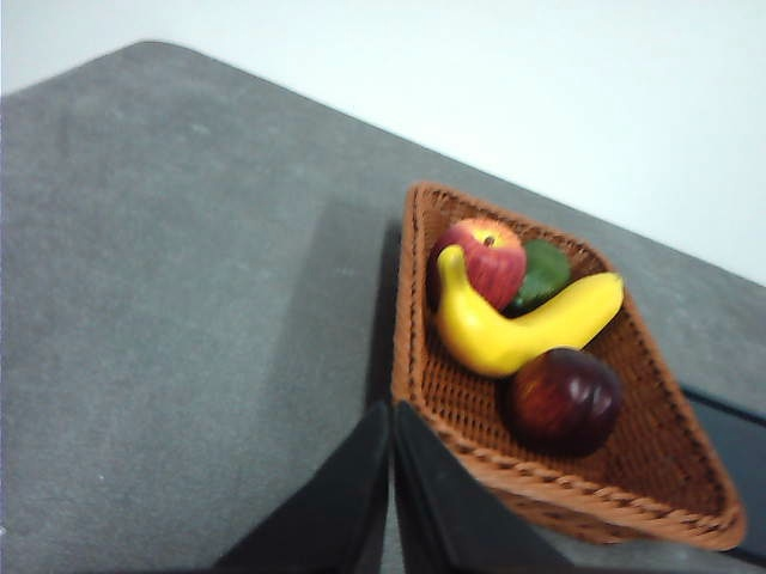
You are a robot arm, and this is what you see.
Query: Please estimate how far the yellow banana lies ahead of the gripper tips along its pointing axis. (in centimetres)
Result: Approximately 20.8 centimeters.
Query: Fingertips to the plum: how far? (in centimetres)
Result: Approximately 20.3 centimeters.
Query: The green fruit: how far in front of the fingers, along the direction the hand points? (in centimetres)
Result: Approximately 28.9 centimeters.
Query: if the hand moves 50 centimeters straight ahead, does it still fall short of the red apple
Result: Nope.
